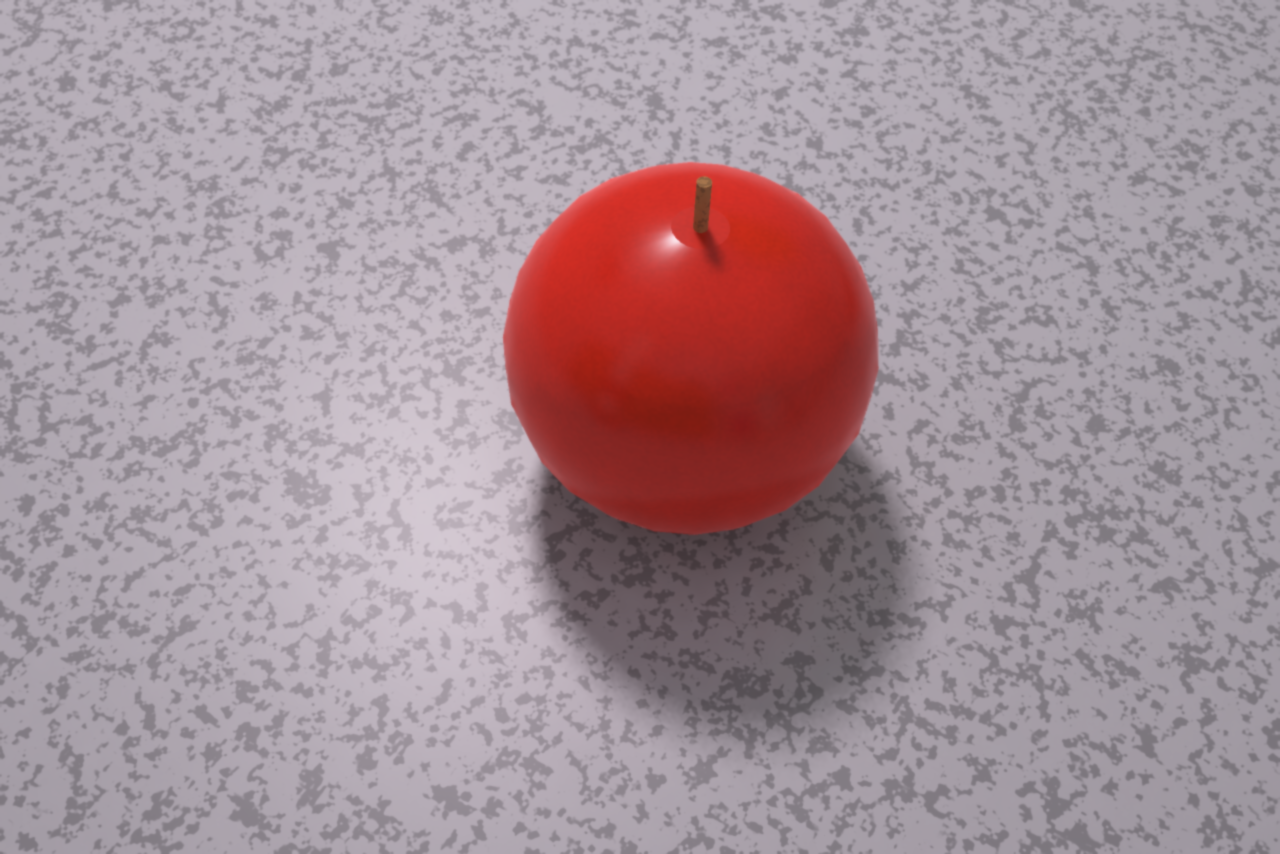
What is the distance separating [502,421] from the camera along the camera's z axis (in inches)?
11.12

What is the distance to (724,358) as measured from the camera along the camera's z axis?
0.222 meters

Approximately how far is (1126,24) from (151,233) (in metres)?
0.248

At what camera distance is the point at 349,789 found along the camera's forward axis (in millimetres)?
236

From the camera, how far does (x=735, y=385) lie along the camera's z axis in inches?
8.77

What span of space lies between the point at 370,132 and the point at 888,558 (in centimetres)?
16.0

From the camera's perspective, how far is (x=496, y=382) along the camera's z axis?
0.288m

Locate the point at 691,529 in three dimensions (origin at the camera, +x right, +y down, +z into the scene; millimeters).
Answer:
(9, 18, 244)

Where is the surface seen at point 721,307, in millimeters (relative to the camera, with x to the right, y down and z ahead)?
(13, -19, 223)

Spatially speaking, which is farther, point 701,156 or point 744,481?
point 701,156

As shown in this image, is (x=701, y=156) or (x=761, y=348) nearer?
(x=761, y=348)

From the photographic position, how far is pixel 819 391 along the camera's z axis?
0.752 feet

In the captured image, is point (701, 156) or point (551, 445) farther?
point (701, 156)

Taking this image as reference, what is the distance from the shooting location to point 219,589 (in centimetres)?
25.8

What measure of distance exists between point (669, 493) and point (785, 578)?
0.134ft

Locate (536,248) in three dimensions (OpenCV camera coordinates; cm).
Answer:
(-1.8, -3.1, 24.5)

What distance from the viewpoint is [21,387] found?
0.934ft

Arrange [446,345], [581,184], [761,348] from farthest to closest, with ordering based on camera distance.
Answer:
[581,184], [446,345], [761,348]

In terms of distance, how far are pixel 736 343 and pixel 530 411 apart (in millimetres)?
40

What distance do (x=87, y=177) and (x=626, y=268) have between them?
159 mm

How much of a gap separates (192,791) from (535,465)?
0.285 ft

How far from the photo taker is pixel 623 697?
247 mm

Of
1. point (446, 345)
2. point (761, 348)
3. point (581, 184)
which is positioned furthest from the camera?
point (581, 184)
